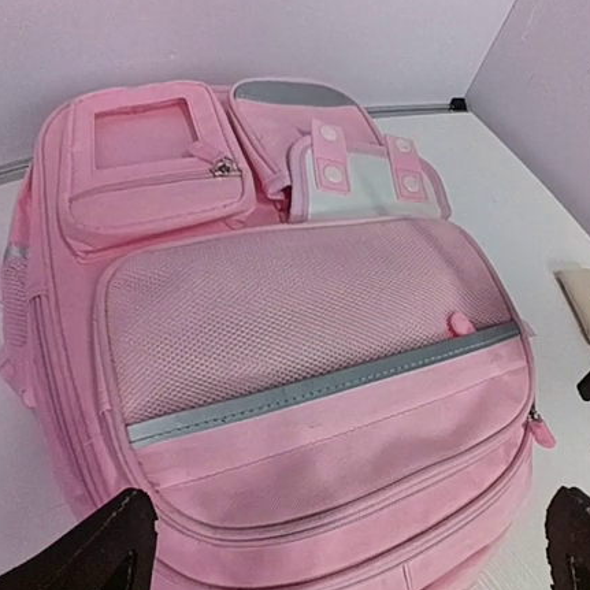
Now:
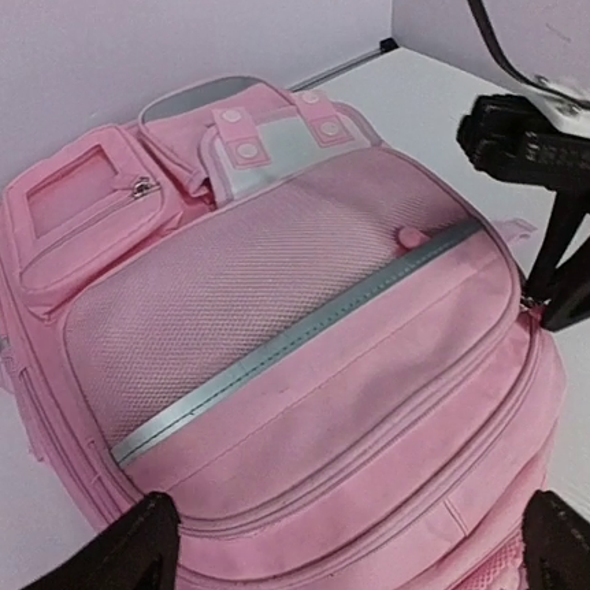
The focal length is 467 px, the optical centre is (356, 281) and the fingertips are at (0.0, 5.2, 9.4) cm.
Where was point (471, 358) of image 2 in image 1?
[480, 450]
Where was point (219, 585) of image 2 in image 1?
[187, 583]
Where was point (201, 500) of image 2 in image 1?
[206, 504]
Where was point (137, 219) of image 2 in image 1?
[212, 200]
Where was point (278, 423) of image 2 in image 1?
[299, 454]
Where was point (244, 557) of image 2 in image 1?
[224, 567]
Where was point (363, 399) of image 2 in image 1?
[380, 457]
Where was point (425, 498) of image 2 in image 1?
[393, 558]
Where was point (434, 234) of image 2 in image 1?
[480, 328]
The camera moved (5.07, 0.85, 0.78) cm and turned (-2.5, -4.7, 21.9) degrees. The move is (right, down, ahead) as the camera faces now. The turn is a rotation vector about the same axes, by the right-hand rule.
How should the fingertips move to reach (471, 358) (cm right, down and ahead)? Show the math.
Match in image 1: (480, 450)
Lens distortion: too large to triangulate
Estimated depth: about 20.6 cm
Right of the camera: about 5.2 cm
Down from the camera: about 3.5 cm
Offset = (right, down, depth) - fingertips = (5.2, 3.5, 20.6) - (0.0, 5.2, 9.4) = (5.2, -1.7, 11.2) cm
If I closed now, would that point be between the fingertips? no
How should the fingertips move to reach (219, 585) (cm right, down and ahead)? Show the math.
Match in image 1: (187, 583)
Lens distortion: too large to triangulate
Estimated depth: about 16.7 cm
Right of the camera: about -5.9 cm
Down from the camera: about 13.2 cm
Offset = (right, down, depth) - fingertips = (-5.9, 13.2, 16.7) - (0.0, 5.2, 9.4) = (-5.9, 8.0, 7.3) cm
If I closed now, would that point be between the fingertips? no
